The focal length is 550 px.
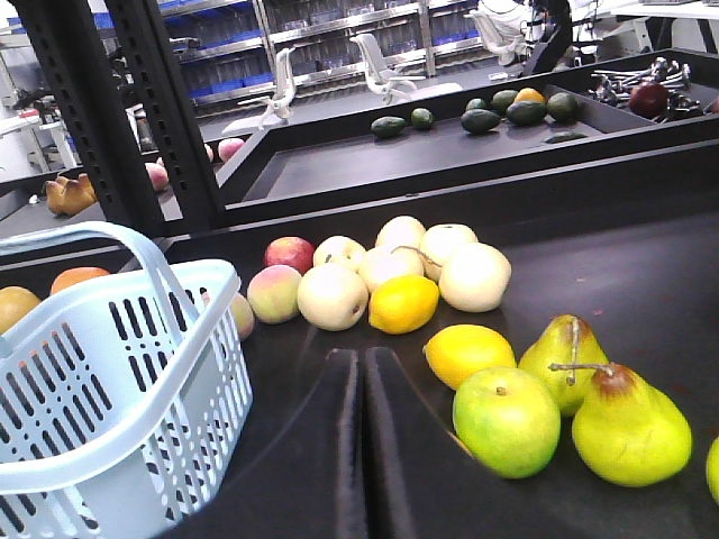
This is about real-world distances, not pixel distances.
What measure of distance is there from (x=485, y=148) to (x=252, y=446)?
93.6 centimetres

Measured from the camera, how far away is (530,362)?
472 mm

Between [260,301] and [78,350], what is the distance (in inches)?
8.39

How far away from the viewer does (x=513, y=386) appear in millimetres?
425

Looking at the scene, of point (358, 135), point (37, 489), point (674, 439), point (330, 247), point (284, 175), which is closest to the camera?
point (37, 489)

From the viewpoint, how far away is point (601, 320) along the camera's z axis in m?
0.590

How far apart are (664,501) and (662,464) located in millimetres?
34

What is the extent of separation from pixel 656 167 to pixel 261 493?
0.890 metres

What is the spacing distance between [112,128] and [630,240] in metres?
0.805

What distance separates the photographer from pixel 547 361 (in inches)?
17.87

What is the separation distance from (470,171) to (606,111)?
43.9 cm

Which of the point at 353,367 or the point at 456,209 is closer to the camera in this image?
the point at 353,367

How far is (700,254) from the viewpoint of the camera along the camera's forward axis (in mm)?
670

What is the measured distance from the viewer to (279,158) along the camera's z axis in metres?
1.587

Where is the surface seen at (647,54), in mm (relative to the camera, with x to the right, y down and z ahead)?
(796, -545, 1529)

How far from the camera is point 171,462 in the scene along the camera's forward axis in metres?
0.400

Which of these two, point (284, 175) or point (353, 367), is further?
point (284, 175)

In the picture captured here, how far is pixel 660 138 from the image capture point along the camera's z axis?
0.913 m

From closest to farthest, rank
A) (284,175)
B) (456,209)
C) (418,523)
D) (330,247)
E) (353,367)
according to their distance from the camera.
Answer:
(418,523)
(353,367)
(330,247)
(456,209)
(284,175)

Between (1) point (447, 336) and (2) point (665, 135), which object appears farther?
(2) point (665, 135)

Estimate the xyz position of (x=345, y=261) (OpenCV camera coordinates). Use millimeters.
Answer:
(-14, 10, 742)

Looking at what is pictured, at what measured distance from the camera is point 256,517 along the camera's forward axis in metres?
0.061

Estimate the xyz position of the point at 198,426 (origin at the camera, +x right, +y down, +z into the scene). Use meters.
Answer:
(-0.125, 0.137, 0.445)
